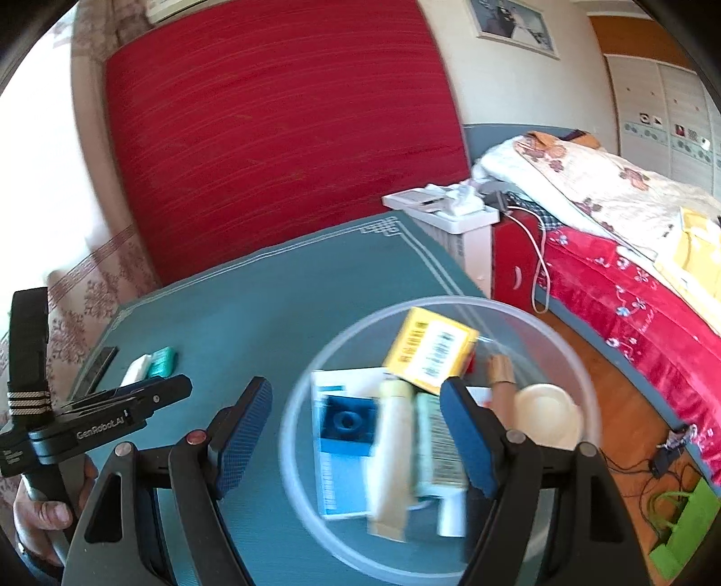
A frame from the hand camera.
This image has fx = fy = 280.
<question>distance camera the yellow box at pixel column 428, row 356
1) 28.4 cm
2) 15.8 cm</question>
<answer>2)</answer>
<question>distance camera the cream tube at pixel column 390, row 455
1) 43.5 cm
2) 13.1 cm
3) 23.8 cm
4) 7.2 cm</question>
<answer>2)</answer>
<question>distance camera the spot at pixel column 499, row 114
1) 247.4 cm
2) 138.0 cm
3) 43.0 cm
4) 77.0 cm</question>
<answer>2)</answer>
<question>distance camera the white dish at pixel column 548, row 415
1) 6.9 cm
2) 56.7 cm
3) 28.0 cm
4) 13.9 cm</question>
<answer>4)</answer>
<question>distance camera the blue block at pixel column 347, row 422
1) 15.1 cm
2) 7.3 cm</question>
<answer>1)</answer>
<question>distance camera the spot at pixel column 220, row 479
1) 10.6 cm
2) 5.9 cm
3) 19.0 cm
4) 34.0 cm</question>
<answer>2)</answer>
